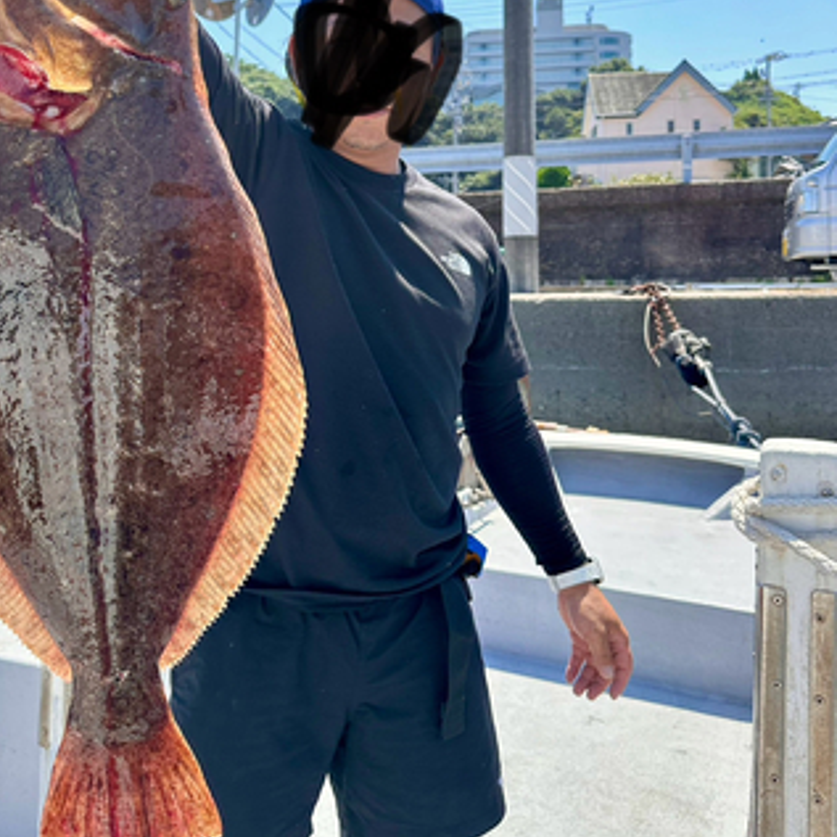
The range from the camera to the black shorts near [336, 727] is 1.3 m.
Comparing the black long-sleeve shirt near [370, 334] and the spot at pixel [112, 468], the smaller distance from the camera belongs to the spot at pixel [112, 468].
Looking through the camera, the spot at pixel [307, 143] is about 1.4 m away.
The 3D distance between the black shorts near [336, 727] and the black long-sleeve shirt near [370, 334] comes to 0.4 m.
